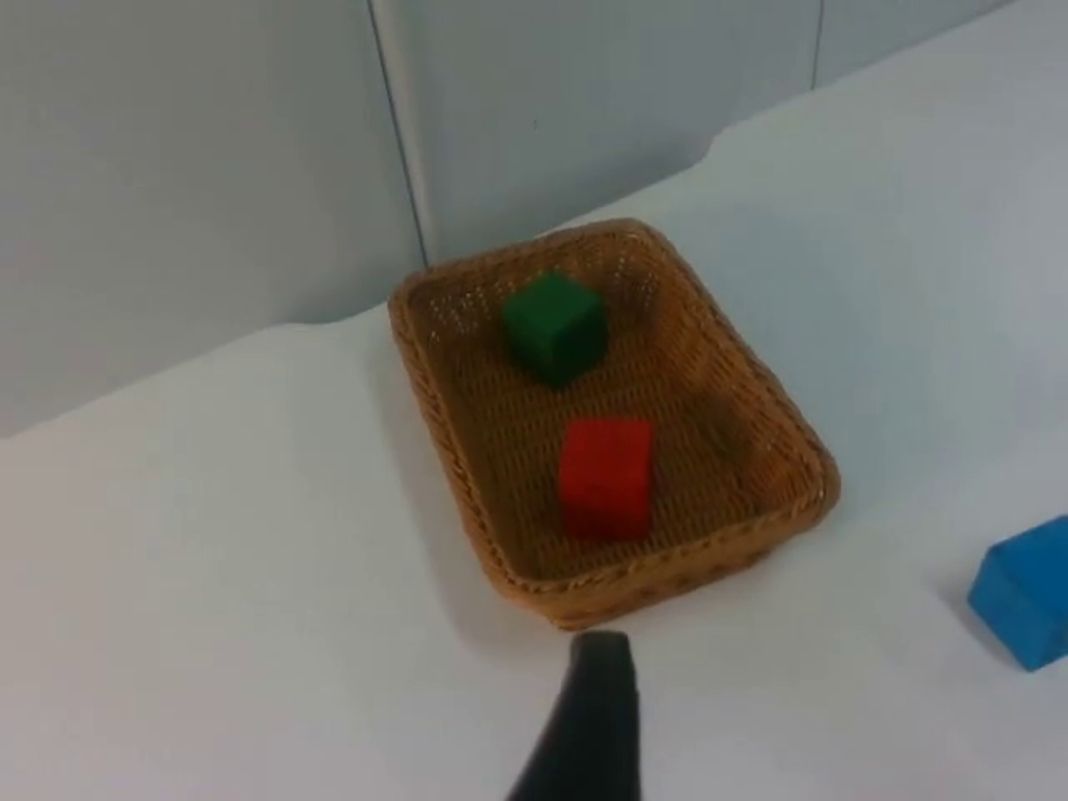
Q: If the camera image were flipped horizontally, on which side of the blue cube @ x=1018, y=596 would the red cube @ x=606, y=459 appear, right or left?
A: right
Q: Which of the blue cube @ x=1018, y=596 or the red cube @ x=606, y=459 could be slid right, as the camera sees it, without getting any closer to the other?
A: the blue cube
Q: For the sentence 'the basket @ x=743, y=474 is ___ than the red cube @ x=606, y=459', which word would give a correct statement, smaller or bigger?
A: bigger
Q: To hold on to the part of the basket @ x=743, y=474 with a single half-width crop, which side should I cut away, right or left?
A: left
